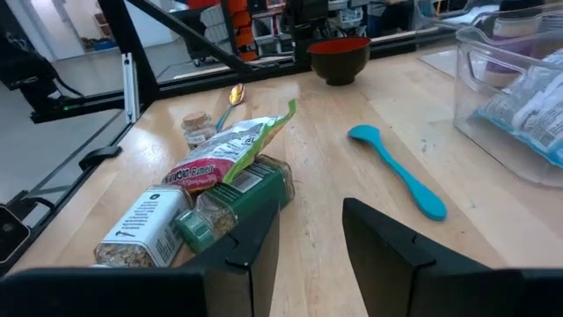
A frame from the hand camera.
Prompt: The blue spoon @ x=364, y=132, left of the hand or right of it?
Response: right

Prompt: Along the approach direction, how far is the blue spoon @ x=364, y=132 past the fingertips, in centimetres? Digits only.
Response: 24.2

